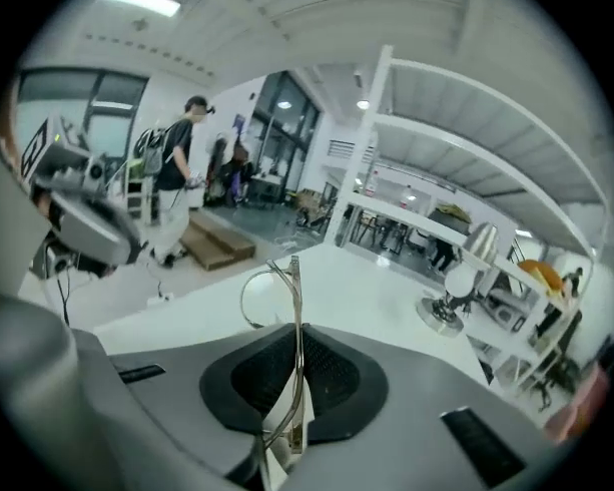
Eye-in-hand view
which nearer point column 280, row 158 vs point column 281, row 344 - Point column 281, row 344
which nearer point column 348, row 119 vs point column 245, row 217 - Point column 245, row 217
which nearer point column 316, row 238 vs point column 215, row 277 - Point column 215, row 277
